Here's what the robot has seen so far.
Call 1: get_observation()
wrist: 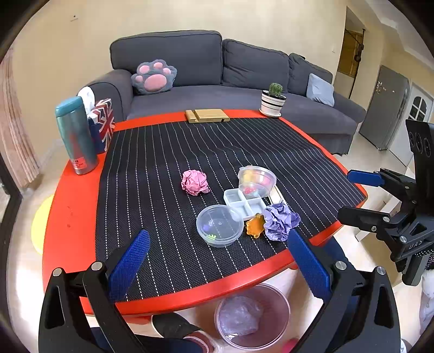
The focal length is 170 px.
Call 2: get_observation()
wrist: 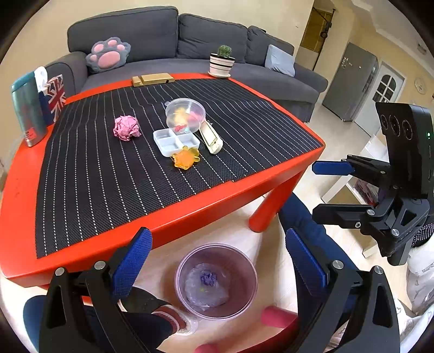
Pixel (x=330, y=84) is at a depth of 2.364 m.
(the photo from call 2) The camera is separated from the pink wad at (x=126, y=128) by 0.210 m.
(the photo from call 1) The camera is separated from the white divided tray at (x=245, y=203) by 0.249 m.
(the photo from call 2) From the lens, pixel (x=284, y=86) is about 1.063 m away.
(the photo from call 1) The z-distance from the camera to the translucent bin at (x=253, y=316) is 0.450 m.
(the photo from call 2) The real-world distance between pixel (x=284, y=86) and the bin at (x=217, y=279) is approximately 1.321 m.
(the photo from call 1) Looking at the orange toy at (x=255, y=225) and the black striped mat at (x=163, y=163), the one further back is the black striped mat.
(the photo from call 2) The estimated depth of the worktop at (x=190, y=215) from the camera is 0.172 m.
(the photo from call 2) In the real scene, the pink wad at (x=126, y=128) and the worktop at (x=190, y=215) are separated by 0.161 m, point to point.
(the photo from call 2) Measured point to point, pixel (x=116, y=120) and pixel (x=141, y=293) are 0.512 m apart.
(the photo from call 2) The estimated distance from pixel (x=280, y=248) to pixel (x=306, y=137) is 0.502 m.
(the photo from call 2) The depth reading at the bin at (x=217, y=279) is 0.508 m.
